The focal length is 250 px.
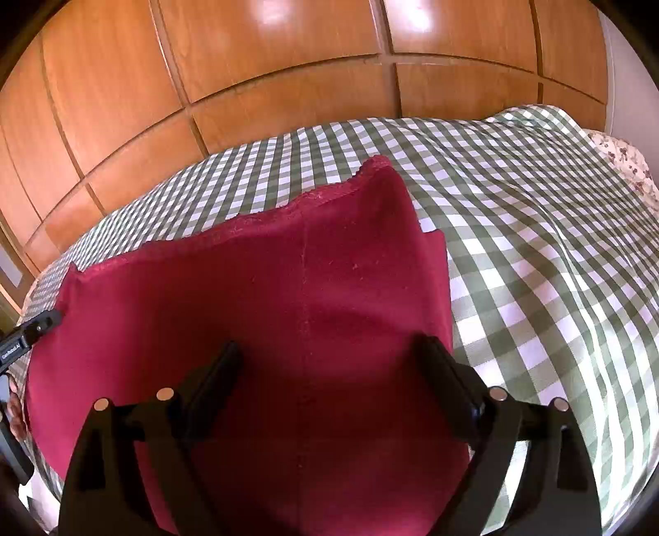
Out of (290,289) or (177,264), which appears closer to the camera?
(290,289)

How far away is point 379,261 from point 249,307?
0.07 meters

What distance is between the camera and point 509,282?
0.426 feet

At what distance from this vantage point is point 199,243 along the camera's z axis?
0.18 meters

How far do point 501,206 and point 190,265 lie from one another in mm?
270

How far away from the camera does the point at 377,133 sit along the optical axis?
309mm

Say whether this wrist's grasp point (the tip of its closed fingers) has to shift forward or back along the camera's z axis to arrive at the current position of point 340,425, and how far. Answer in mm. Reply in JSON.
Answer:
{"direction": "back", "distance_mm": 37}

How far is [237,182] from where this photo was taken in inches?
12.38

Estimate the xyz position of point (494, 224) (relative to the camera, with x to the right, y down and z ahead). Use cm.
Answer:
(13.3, -4.2, 17.0)

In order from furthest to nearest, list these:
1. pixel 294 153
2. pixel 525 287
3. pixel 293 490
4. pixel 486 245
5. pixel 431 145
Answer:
pixel 294 153, pixel 431 145, pixel 486 245, pixel 525 287, pixel 293 490

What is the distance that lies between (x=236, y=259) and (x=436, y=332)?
0.13 metres

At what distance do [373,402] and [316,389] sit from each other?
1.01 inches

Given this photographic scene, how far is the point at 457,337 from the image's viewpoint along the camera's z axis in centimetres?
11.6

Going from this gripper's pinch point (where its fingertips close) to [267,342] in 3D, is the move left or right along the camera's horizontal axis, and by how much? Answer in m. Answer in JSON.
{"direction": "left", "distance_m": 0.032}

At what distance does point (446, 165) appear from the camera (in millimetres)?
244

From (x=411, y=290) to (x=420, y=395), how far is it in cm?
5.0

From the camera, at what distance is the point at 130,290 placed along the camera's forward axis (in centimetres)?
17.6

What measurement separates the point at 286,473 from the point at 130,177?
2.181ft

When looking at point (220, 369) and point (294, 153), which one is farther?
point (294, 153)

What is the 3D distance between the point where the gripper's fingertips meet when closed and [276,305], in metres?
0.04

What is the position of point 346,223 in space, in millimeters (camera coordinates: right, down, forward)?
(11, -33, 155)

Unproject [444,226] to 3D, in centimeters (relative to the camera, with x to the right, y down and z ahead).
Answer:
(8.7, -3.8, 17.4)

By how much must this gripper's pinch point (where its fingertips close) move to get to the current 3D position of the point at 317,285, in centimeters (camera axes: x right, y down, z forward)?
(-0.7, -3.2, 0.3)

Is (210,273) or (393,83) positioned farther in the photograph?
(393,83)

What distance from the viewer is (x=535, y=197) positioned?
0.652 feet

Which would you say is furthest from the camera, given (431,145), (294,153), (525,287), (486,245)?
(294,153)

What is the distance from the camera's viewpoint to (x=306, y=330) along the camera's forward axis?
12.0 centimetres
